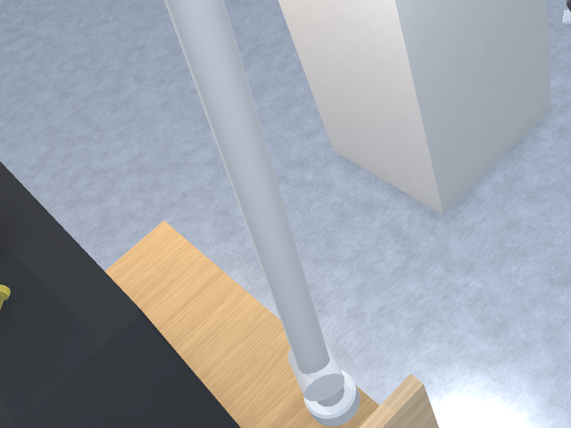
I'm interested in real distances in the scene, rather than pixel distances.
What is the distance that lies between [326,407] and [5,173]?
0.54m

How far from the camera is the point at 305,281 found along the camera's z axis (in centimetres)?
86.9

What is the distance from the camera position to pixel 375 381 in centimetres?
210.2

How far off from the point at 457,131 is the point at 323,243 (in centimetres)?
57.4

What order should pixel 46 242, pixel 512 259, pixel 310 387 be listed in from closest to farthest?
pixel 46 242, pixel 310 387, pixel 512 259

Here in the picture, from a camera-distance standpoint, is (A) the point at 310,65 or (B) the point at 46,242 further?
(A) the point at 310,65

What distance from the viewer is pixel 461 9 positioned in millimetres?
1951

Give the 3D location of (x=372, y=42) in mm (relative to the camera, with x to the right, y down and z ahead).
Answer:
(231, -456, 1979)

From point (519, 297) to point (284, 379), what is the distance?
1.19 meters

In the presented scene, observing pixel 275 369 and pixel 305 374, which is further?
pixel 275 369

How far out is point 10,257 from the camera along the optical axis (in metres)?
0.85

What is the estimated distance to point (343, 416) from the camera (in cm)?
105.9

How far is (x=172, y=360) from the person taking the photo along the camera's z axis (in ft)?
2.63

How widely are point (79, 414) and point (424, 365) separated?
1483 millimetres

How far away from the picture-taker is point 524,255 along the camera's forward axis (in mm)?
2210

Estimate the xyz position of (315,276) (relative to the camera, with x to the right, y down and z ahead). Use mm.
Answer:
(96, 202, 2389)

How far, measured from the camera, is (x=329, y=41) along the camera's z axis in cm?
215.8

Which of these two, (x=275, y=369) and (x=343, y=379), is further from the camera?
(x=275, y=369)

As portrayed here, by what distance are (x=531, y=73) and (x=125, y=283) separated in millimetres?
1539

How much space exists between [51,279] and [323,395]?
40.9cm

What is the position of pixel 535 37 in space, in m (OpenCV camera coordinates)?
(0.755, -0.532, 2.251)

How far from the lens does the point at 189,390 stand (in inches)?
33.24

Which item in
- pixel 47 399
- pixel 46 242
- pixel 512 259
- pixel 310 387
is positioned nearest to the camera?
pixel 47 399
